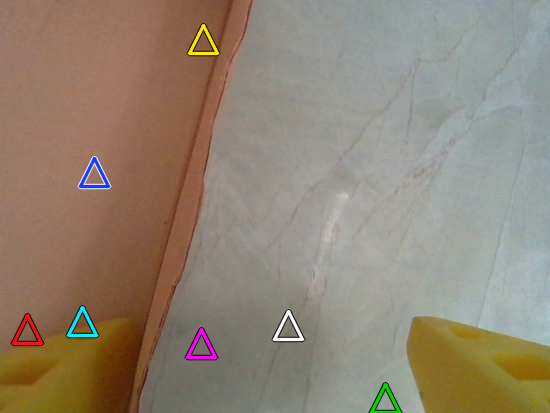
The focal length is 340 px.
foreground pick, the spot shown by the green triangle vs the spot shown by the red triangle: spot shown by the red triangle
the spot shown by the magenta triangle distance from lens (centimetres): 10.3
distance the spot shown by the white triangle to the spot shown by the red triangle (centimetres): 7.5
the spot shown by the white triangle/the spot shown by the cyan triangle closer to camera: spot shown by the cyan triangle
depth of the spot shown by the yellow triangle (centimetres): 11.3
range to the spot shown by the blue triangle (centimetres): 9.7
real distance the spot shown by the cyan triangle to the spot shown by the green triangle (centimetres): 10.6
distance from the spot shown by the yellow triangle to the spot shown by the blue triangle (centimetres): 5.7
